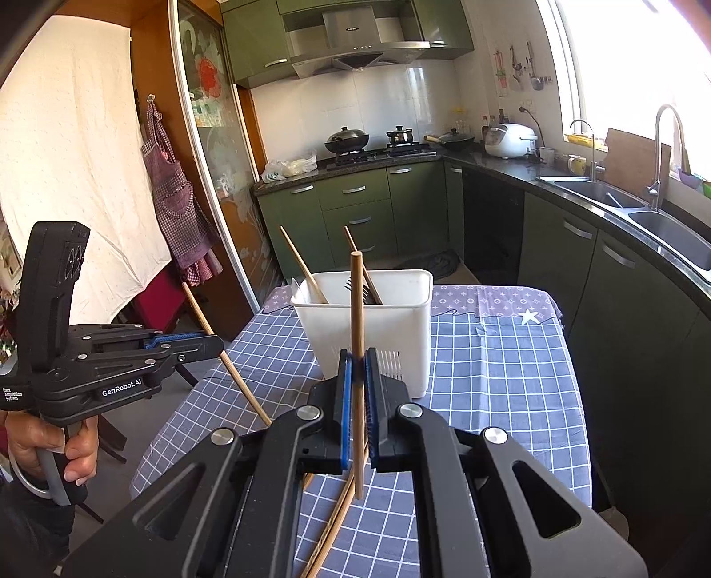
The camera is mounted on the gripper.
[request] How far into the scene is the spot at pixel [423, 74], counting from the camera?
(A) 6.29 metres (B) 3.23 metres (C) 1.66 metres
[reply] (C)
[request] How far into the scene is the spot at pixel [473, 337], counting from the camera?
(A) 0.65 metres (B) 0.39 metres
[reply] (B)
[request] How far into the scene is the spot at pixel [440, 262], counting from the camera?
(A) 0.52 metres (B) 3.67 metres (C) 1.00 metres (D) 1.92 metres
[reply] (D)
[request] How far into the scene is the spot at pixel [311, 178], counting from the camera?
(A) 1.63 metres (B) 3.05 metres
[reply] (A)
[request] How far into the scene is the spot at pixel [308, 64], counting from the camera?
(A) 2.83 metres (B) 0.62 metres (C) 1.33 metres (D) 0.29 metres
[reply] (C)
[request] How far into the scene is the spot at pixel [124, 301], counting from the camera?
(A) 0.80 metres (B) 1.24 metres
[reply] (A)
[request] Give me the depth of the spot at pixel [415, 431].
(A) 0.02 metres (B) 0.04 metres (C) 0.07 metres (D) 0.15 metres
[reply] (C)
